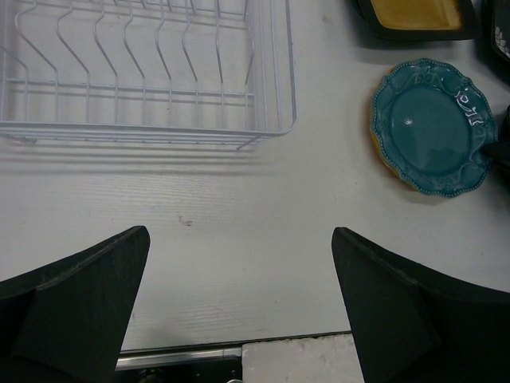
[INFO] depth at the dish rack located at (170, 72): 38.5 centimetres
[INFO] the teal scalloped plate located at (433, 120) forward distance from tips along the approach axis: 28.9 centimetres
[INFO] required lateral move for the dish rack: left
